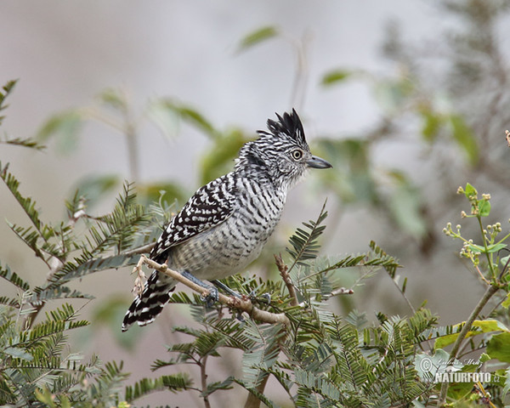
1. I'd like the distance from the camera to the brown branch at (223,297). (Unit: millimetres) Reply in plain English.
The brown branch at (223,297) has a depth from the camera of 419mm.
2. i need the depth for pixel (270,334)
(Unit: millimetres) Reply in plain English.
The camera depth at pixel (270,334) is 399mm.
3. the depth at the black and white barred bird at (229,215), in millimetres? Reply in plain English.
The black and white barred bird at (229,215) lies at roughly 544mm from the camera.
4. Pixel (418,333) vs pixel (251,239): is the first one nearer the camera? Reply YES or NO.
YES.
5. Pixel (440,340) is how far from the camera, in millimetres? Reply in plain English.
Judging by eye, pixel (440,340) is 392mm from the camera.
